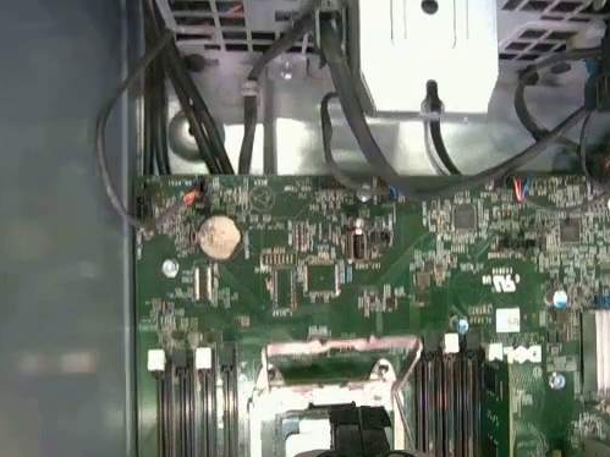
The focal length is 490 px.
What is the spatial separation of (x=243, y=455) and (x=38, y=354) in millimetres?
125

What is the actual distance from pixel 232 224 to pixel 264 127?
0.190 ft

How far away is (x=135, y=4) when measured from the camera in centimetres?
23.7

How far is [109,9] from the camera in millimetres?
213

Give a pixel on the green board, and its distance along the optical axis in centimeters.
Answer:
(429, 247), 24.4 centimeters

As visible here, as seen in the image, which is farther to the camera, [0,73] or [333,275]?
[333,275]

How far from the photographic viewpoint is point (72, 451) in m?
0.166

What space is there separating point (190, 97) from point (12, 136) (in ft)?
0.401

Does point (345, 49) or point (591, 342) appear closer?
point (345, 49)

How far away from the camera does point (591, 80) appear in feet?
0.673

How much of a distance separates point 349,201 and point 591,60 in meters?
0.150

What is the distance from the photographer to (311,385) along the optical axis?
23.4cm

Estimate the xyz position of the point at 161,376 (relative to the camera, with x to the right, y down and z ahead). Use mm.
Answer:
(-66, 69, 226)

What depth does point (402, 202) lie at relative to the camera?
0.244 metres

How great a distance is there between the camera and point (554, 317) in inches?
9.68

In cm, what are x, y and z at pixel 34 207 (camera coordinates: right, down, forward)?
(-7.8, -0.6, 14.3)

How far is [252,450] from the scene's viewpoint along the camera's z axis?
232 millimetres

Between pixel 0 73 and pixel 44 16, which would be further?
pixel 44 16
